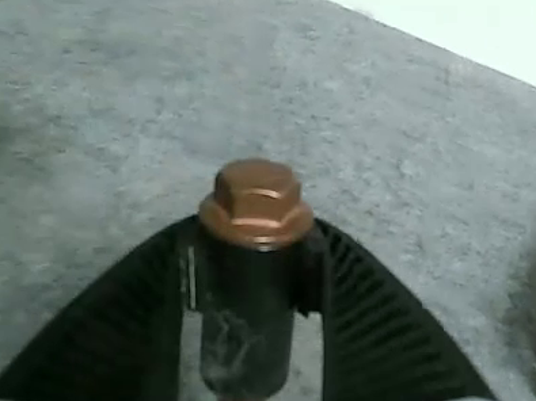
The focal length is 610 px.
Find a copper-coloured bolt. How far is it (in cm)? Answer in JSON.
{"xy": [258, 201], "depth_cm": 11.1}
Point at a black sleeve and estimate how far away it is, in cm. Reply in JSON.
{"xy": [242, 310], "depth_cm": 11.4}
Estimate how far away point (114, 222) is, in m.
0.267
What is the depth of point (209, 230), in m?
0.111
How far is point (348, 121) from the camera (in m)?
0.366
